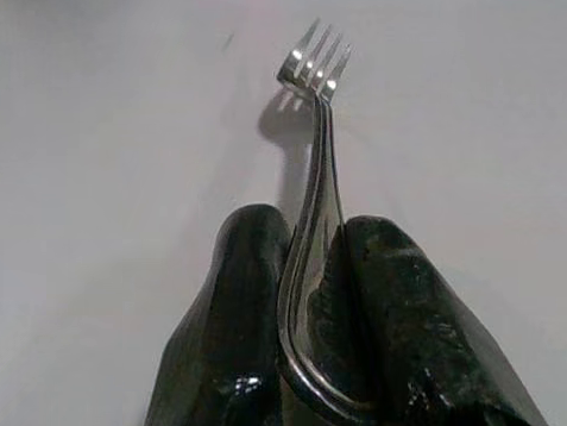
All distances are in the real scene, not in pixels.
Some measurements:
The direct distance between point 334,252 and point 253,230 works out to 16 mm.
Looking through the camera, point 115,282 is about 115 mm away.
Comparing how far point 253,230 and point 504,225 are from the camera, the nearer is point 253,230.
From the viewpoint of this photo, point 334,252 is 91 mm away.
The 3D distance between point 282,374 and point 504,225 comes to 77 mm.
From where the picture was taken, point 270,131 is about 167 mm away.
